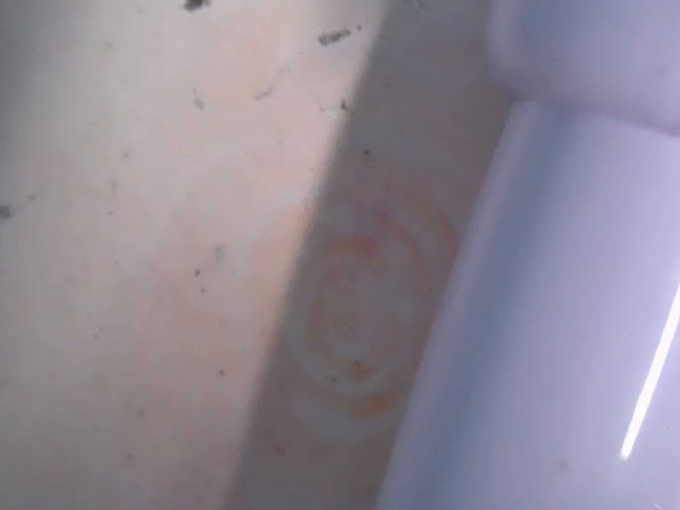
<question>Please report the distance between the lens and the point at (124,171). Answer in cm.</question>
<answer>9.7 centimetres</answer>
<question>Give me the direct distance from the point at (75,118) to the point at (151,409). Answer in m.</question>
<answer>0.042 metres</answer>
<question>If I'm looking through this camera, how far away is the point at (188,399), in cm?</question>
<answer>10.0 centimetres</answer>
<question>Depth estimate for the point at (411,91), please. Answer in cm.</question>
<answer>8.9 centimetres</answer>
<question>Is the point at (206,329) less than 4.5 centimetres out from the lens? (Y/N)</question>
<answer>N</answer>
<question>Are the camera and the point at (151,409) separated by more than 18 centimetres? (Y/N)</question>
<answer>N</answer>
